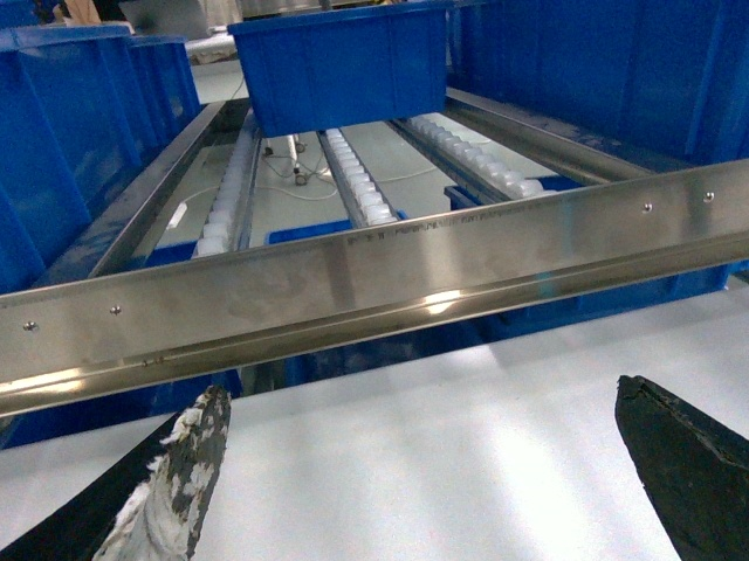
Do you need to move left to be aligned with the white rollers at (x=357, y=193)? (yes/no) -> Yes
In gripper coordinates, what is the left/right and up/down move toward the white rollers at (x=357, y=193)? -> Left: 1.4 inches, then down: 3.7 inches
